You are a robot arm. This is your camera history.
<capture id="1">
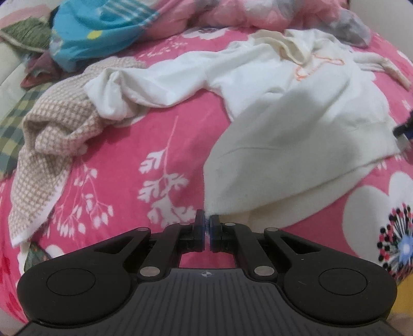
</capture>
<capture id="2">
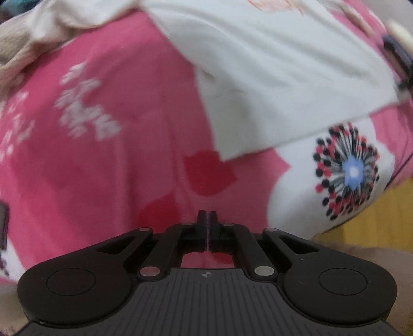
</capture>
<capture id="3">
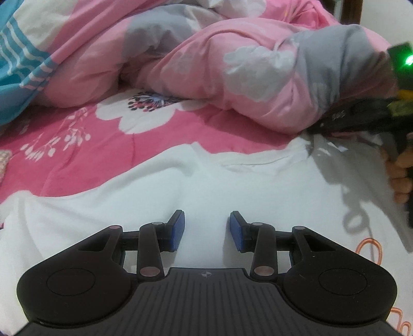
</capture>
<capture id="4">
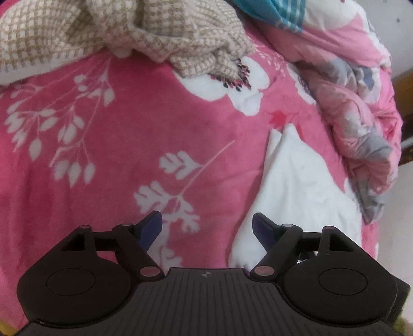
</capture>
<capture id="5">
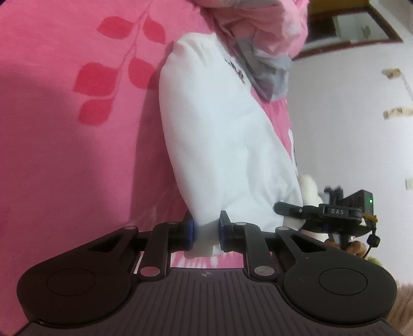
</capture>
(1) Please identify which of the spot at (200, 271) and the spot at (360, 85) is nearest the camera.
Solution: The spot at (200, 271)
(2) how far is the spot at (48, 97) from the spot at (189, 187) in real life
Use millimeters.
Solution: About 140 mm
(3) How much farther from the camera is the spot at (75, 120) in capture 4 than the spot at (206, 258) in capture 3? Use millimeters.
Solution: 28 mm
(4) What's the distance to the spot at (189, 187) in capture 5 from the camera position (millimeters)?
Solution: About 147 mm
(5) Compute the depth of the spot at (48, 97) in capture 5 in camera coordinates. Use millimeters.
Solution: About 108 mm
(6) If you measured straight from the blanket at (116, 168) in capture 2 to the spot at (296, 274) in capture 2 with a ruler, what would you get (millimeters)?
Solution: About 184 mm
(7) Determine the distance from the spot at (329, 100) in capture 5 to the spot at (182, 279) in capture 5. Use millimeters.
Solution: About 1832 mm
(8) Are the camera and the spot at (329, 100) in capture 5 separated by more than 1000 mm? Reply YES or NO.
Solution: YES
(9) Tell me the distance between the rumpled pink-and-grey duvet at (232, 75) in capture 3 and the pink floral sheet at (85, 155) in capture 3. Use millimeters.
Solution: About 211 mm
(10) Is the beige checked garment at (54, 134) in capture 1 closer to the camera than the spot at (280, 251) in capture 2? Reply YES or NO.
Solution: NO
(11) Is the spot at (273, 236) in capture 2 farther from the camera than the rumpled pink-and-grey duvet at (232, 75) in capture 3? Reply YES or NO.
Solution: NO
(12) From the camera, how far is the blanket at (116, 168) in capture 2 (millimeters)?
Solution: About 184 mm
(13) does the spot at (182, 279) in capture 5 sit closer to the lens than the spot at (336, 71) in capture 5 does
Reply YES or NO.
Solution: YES
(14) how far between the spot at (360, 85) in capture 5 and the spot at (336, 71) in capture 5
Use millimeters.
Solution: About 276 mm
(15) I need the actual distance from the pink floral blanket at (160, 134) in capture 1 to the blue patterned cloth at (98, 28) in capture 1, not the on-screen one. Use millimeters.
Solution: About 477 mm
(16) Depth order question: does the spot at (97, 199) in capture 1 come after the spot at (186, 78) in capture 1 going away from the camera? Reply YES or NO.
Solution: NO
